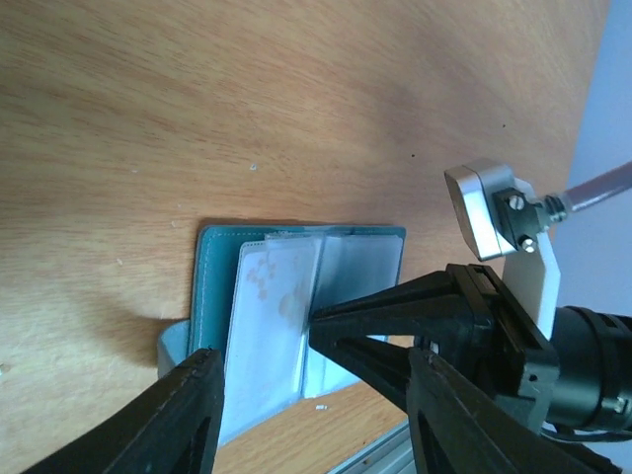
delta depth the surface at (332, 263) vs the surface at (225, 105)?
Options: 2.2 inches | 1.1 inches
2.2 inches
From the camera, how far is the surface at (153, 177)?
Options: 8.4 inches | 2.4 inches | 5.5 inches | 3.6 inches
5.5 inches
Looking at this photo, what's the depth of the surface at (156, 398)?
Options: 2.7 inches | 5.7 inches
2.7 inches
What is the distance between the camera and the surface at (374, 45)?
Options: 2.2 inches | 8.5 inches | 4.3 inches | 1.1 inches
8.5 inches
